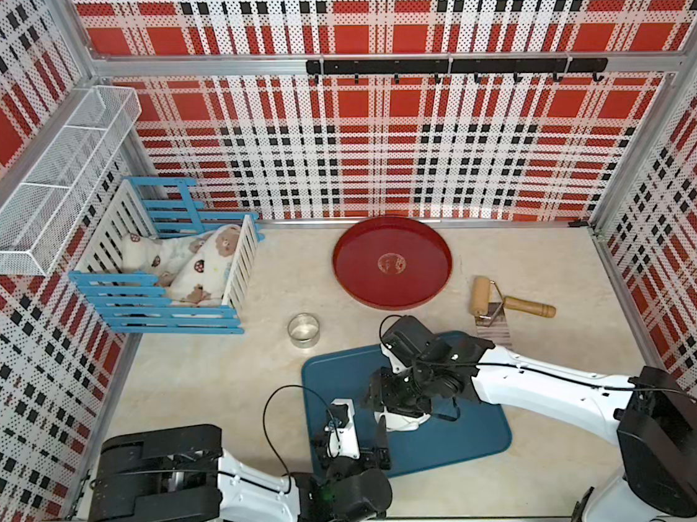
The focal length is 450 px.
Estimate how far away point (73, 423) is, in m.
0.880
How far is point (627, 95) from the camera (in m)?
0.987
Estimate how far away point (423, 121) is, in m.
1.055
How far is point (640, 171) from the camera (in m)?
1.095
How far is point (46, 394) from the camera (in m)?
0.807
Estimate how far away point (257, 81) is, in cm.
96.8
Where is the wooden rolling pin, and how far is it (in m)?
(487, 300), 1.051 m
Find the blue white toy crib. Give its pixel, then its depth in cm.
(156, 260), 108.3 cm
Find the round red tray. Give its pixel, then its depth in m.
(389, 264), 1.143 m
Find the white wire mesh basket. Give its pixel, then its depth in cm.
(32, 228), 70.4 cm
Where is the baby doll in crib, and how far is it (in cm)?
(193, 269), 105.7 cm
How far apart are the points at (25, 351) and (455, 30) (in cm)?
96.2
